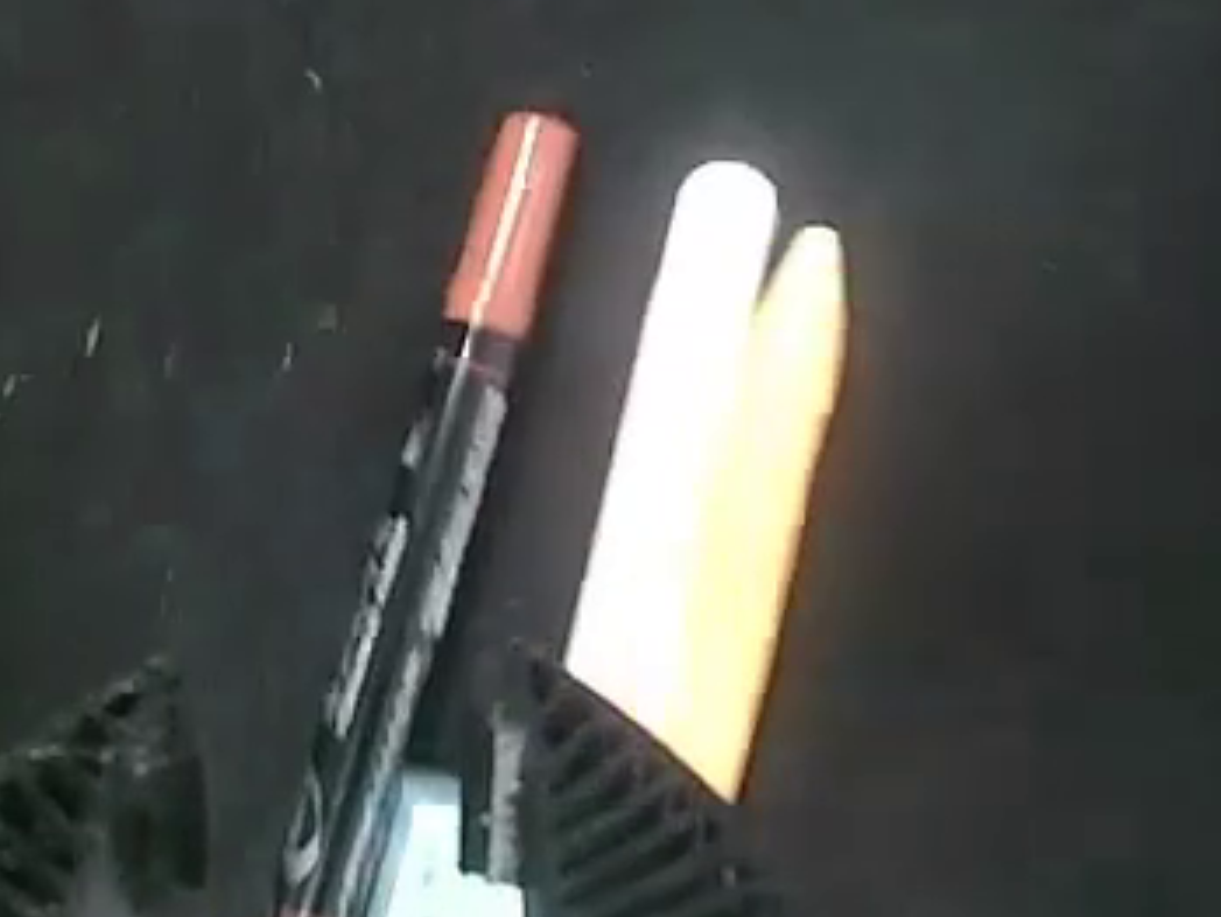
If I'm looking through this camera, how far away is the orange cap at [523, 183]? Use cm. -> I'd estimate 18.2 cm.
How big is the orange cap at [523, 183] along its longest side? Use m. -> I'd guess 0.026 m.
